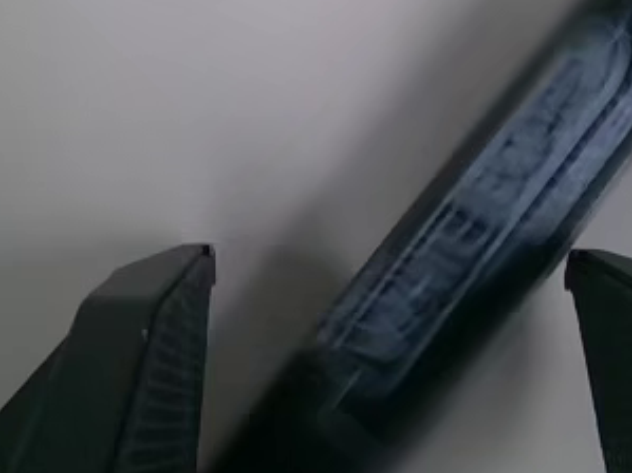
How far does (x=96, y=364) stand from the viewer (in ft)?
0.231

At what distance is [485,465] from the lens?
3.92 inches

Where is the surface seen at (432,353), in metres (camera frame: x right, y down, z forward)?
(0.013, 0.013, 0.093)

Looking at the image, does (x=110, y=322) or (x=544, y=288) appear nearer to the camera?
(x=110, y=322)

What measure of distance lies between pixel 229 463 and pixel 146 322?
0.089 feet

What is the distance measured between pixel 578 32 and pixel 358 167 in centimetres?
3.3

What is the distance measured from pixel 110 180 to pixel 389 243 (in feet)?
0.131

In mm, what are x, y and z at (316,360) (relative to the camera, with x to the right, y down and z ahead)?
(0, 14, 94)

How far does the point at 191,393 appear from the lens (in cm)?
9.3

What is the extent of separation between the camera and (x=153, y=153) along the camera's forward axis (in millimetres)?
114

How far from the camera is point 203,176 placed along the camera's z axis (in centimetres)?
11.3

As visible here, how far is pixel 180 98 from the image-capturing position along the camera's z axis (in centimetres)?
11.7

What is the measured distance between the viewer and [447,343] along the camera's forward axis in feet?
0.309

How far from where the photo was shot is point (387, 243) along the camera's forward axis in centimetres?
9.8

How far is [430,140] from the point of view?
114mm

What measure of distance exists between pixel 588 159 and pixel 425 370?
33 mm

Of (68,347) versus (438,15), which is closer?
(68,347)

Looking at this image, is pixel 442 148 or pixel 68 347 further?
pixel 442 148

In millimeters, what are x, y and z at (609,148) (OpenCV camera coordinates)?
(36, -11, 102)

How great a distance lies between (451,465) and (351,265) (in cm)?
2.8

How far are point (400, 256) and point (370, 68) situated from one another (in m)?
0.035
